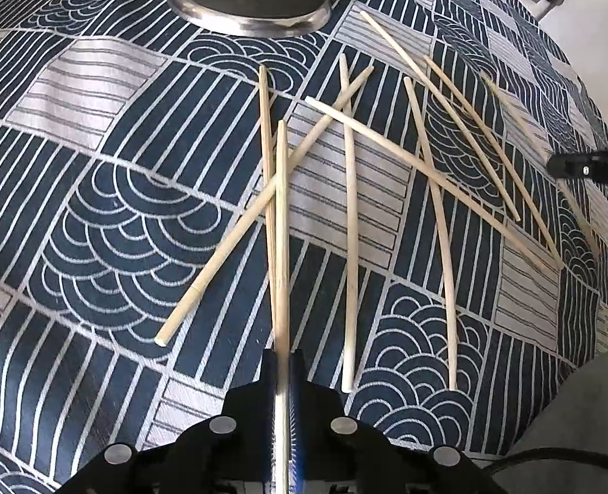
the blue-and-white patterned tablecloth near x=90, y=228 or point x=473, y=91 farther away = Point x=473, y=91
farther from viewpoint point x=273, y=22 vs point x=54, y=98 = Point x=273, y=22
deeper of point x=407, y=286 and point x=161, y=213 = Point x=407, y=286
camera depth of point x=541, y=415 = 0.164 m
